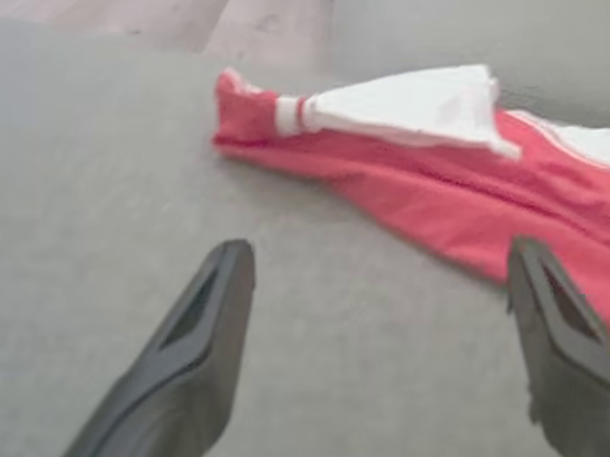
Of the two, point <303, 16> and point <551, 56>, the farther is point <303, 16>.
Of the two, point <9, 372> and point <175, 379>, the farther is point <9, 372>.
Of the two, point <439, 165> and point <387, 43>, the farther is point <387, 43>.
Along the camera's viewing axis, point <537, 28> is 704mm out.
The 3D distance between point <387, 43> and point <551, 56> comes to 181mm.
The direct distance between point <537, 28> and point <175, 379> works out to 732mm.
